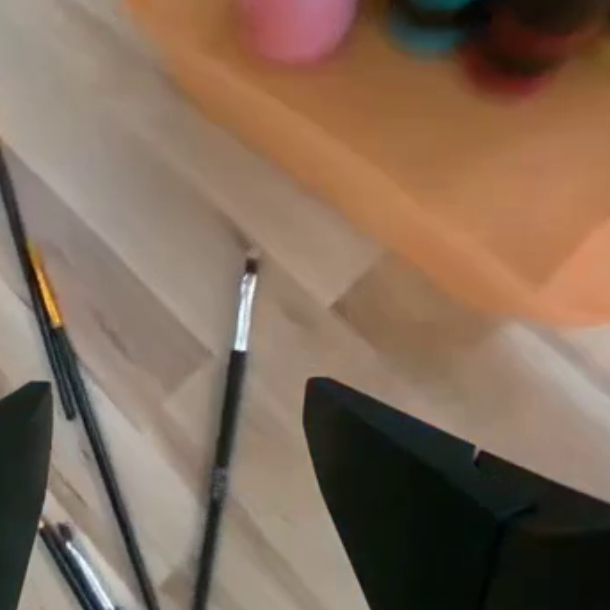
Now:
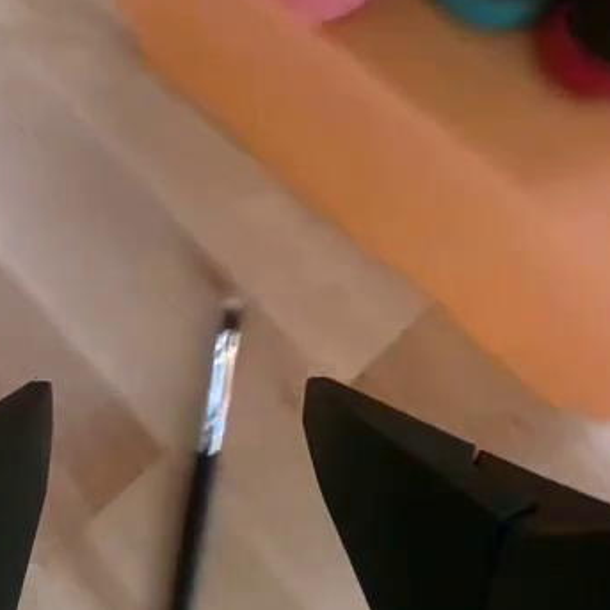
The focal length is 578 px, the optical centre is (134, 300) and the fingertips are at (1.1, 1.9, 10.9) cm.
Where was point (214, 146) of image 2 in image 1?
[236, 151]
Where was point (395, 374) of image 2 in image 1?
[363, 296]
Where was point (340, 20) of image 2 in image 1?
[318, 62]
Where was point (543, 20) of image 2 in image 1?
[464, 47]
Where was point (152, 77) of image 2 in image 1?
[191, 106]
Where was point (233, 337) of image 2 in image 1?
[252, 278]
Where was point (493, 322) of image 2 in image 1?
[424, 256]
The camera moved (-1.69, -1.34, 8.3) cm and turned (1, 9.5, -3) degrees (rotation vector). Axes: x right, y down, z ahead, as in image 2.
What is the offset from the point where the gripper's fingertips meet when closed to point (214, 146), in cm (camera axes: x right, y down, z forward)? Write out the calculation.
In image 1: (236, 151)
Lens distortion: small
With the camera's turn undone = (236, 151) rotated by (-1, -9.5, 3) degrees = (146, 167)
Parallax in x = 146 − 214 = -68 px
Pixels from centre = 146 − 134 = 12 px
Depth = (focal length × move right − pixels from centre × move ahead) / parallax = (578 × (-1.69) − 12 × 8.3) / (-68) = (-976.82 − 99.6) / (-68) = -1076.42 / (-68) = 15.8 cm
Right of the camera = (x − centre x) × depth / focal length = (214 − 134) × 15.8 / 578 = 2.2 cm
Down from the camera = (y − centre y) × depth / focal length = (146 − 300) × 15.8 / 578 = -4.2 cm
From the fingertips = (right, down, depth) − fingertips = (2.2, -4.2, 15.8) − (1.1, 1.9, 10.9) = (1.1, -6.1, 4.9) cm
Would closing now pinch that exact spot? no
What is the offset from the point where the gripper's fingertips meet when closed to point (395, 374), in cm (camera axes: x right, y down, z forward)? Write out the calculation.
In image 1: (363, 296)
Lens distortion: small
With the camera's turn undone = (363, 296) rotated by (-1, -9.5, 3) degrees = (258, 315)
Parallax in x = 258 − 395 = -137 px
Pixels from centre = 258 − 134 = 124 px
Depth = (focal length × move right − pixels from centre × move ahead) / parallax = (578 × (-1.69) − 124 × 8.3) / (-137) = (-976.82 − 1029.2) / (-137) = -2006.02 / (-137) = 14.6 cm
Right of the camera = (x − centre x) × depth / focal length = (395 − 134) × 14.6 / 578 = 6.6 cm
Down from the camera = (y − centre y) × depth / focal length = (374 − 300) × 14.6 / 578 = 1.9 cm
From the fingertips = (right, down, depth) − fingertips = (6.6, 1.9, 14.6) − (1.1, 1.9, 10.9) = (5.5, 0.0, 3.7) cm
Would closing now pinch that exact spot? no
